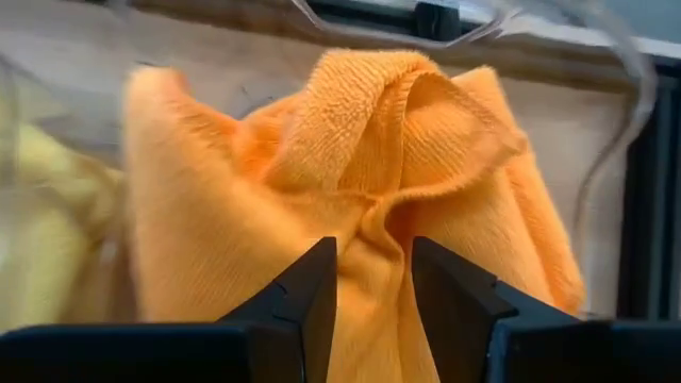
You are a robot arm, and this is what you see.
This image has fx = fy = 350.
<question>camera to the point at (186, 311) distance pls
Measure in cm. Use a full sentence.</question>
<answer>Measured from the camera, the point at (186, 311) is 13.4cm away.</answer>
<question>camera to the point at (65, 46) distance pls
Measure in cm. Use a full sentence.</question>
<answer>Measured from the camera, the point at (65, 46) is 18.9cm away.</answer>
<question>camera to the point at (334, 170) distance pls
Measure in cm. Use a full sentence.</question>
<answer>Measured from the camera, the point at (334, 170) is 14.0cm away.</answer>
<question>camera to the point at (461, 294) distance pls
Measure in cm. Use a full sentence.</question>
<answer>Measured from the camera, the point at (461, 294) is 7.1cm away.</answer>
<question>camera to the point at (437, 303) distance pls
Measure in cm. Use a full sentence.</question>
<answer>Measured from the camera, the point at (437, 303) is 8.4cm away.</answer>
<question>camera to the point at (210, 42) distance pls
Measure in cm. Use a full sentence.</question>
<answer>Measured from the camera, the point at (210, 42) is 19.6cm away.</answer>
